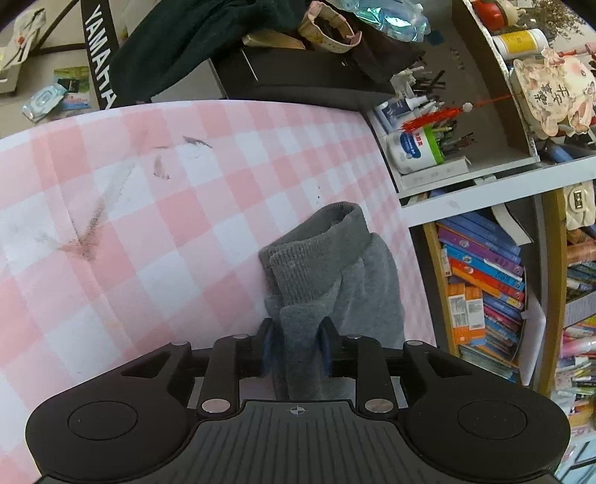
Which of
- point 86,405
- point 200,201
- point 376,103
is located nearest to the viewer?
point 86,405

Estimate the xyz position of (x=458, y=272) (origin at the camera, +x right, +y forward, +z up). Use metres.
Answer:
(0.363, 0.556, -0.035)

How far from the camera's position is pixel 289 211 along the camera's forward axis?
0.204m

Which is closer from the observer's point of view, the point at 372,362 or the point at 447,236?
the point at 372,362

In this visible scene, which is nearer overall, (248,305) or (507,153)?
(248,305)

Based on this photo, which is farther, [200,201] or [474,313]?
[474,313]

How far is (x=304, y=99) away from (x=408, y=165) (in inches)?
12.82

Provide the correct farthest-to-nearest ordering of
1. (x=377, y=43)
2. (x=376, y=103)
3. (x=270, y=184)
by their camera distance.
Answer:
1. (x=376, y=103)
2. (x=377, y=43)
3. (x=270, y=184)

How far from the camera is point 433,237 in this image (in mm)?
505

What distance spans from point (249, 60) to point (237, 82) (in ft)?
0.076

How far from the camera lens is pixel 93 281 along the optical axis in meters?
0.089

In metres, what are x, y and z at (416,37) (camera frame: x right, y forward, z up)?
(0.143, 0.234, 0.265)

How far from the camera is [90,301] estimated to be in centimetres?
8.6

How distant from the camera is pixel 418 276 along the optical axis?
0.498 m

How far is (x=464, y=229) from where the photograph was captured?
521 millimetres

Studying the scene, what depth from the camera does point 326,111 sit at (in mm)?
305

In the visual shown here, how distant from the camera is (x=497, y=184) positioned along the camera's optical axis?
37.7 cm

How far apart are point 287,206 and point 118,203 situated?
12.4 centimetres

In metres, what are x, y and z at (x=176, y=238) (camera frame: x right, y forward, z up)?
(-0.059, 0.125, 0.009)

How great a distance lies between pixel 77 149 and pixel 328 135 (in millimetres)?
260

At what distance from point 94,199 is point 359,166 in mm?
322

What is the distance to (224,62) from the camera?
19.7cm

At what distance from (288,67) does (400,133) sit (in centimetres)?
35.4
